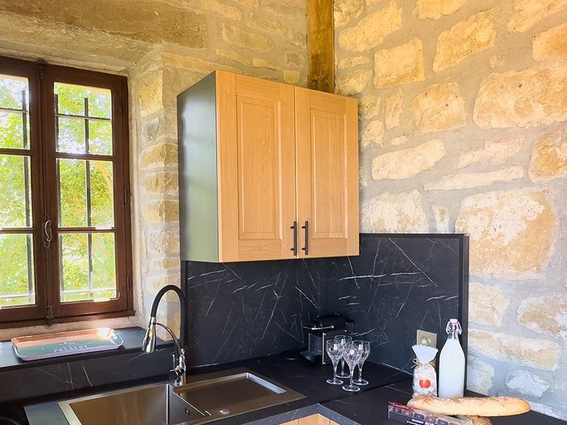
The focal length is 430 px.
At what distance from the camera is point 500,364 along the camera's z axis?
1.66m

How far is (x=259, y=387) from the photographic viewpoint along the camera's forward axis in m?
1.74

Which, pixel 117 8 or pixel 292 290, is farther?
pixel 292 290

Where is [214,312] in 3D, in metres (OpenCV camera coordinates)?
(-0.32, 0.46, 1.89)

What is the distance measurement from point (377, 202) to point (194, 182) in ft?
2.78

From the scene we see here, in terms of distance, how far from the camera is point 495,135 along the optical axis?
1.71 meters

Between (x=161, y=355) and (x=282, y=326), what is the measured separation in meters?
0.64

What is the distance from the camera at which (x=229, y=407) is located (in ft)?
4.96

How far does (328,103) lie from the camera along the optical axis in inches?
78.5

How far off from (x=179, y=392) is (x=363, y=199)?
1.21 m

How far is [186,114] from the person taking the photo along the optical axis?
1.80m

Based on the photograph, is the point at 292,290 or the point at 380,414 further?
the point at 292,290

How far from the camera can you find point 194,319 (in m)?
1.83

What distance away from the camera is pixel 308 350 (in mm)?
2017

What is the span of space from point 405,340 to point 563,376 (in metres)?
0.55

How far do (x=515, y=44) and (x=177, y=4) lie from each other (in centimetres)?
128

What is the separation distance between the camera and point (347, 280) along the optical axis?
2165mm

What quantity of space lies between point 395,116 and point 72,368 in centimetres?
171

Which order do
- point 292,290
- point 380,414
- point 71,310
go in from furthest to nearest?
1. point 292,290
2. point 71,310
3. point 380,414

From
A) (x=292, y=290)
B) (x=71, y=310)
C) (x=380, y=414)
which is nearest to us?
(x=380, y=414)

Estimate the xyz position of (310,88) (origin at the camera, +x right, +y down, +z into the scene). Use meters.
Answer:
(0.11, -0.63, 2.36)

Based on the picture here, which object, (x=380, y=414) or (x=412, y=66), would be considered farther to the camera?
(x=412, y=66)

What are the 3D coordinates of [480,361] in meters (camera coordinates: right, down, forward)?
(0.72, 0.57, 1.72)
